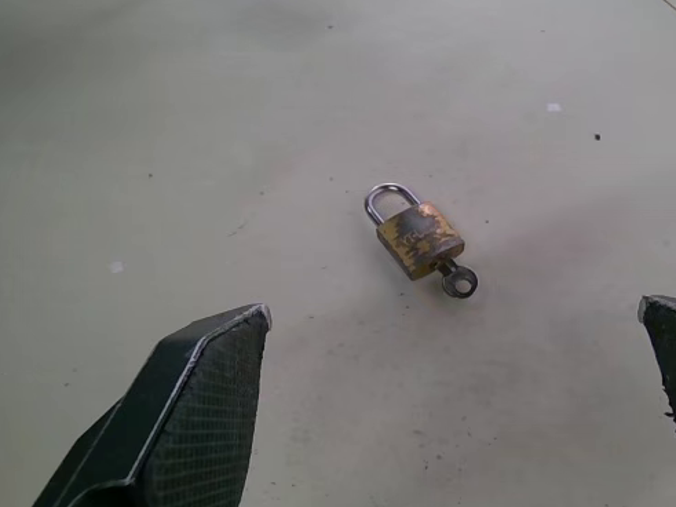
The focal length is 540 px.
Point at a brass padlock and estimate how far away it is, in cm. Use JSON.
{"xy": [416, 237], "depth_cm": 19.2}
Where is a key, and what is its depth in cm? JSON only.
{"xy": [455, 278], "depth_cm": 19.3}
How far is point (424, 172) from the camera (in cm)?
22.3
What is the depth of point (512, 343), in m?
0.18
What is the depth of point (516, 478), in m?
0.16
